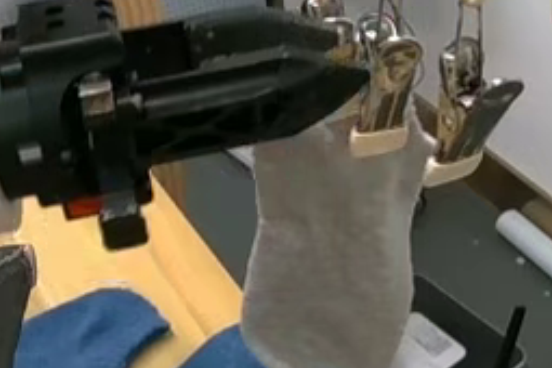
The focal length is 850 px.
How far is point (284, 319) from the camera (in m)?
0.403
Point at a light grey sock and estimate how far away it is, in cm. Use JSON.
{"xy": [330, 276], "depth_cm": 37.8}
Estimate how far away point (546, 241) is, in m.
1.269
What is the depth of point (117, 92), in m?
0.239
